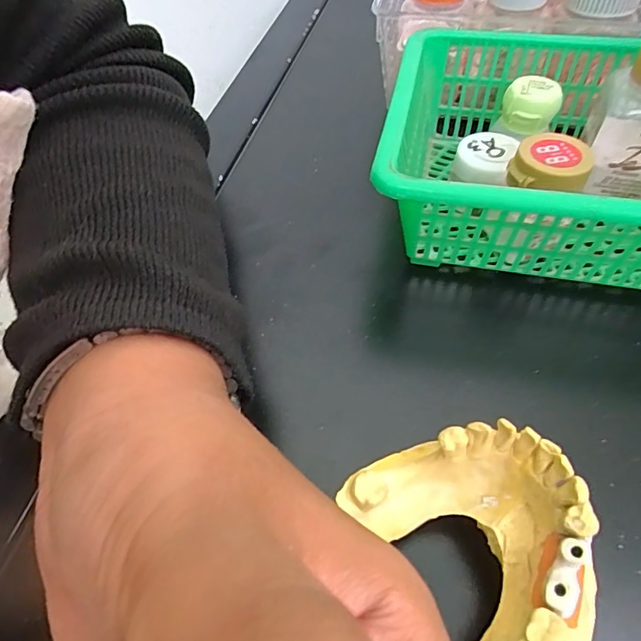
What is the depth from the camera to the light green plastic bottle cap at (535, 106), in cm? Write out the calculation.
Opposite edges: (501, 105), (561, 105)
Physical size across the line of sight ≈ 2.9 cm
Apparent size = 561 - 501 = 60 px
Focal length ≈ 470 px
Depth = focal length * physical size / apparent size = 470 * 2.9 / 60 = 22.7 cm
